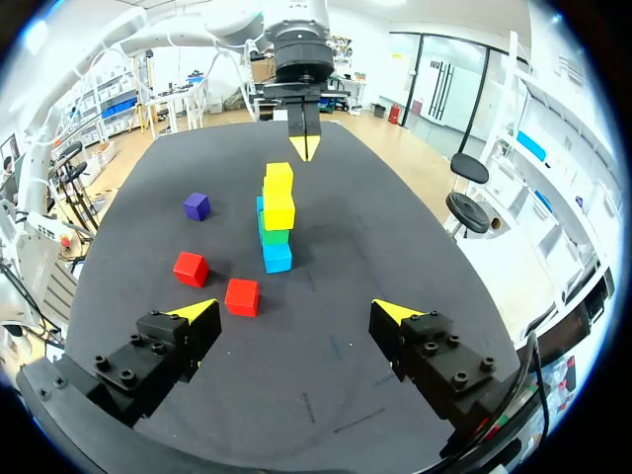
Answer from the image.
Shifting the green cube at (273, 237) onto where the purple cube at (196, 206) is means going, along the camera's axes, 5 inches to the left, 2 inches up and 2 inches forward.
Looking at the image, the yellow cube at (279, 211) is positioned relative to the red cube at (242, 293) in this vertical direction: up.
